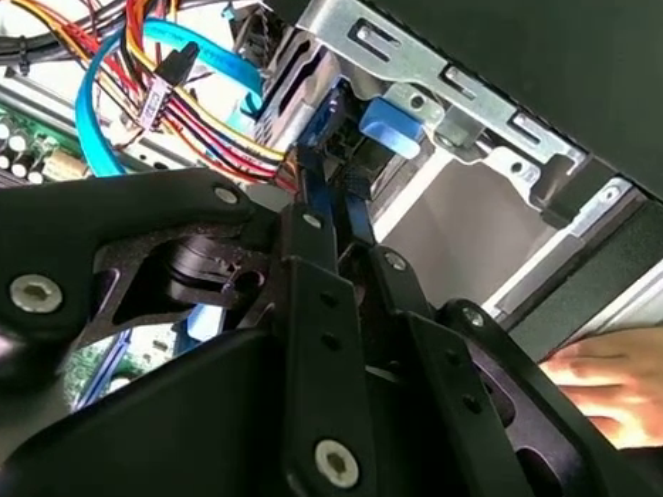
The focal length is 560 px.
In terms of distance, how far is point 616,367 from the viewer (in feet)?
1.320

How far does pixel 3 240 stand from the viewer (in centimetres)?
7.1

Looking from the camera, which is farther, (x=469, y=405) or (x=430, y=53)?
(x=430, y=53)

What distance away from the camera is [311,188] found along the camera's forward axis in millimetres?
140

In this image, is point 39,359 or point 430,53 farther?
point 430,53

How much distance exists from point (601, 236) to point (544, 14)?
67mm

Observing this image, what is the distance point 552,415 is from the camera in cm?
10.4

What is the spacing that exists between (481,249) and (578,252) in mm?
48

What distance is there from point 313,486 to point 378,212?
11.9cm

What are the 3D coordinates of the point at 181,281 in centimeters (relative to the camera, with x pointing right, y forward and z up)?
(-2.9, 10.7, -0.6)

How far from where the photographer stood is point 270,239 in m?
0.116

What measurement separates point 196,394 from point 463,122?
0.111 meters

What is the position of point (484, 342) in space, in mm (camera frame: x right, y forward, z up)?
(31, 117, -19)

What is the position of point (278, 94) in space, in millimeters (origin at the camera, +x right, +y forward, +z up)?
(-19, 201, 56)

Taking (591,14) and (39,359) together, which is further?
(591,14)

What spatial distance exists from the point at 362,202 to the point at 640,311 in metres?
0.347

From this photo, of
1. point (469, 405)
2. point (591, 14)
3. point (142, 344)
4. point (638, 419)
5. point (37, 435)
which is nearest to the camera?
point (37, 435)

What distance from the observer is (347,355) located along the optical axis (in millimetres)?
83

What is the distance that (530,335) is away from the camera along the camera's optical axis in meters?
0.177

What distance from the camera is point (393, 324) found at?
4.20 inches

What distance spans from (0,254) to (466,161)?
12.3cm

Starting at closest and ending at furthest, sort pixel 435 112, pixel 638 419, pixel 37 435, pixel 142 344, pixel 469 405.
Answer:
pixel 37 435 → pixel 469 405 → pixel 435 112 → pixel 142 344 → pixel 638 419

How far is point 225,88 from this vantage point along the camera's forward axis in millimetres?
284
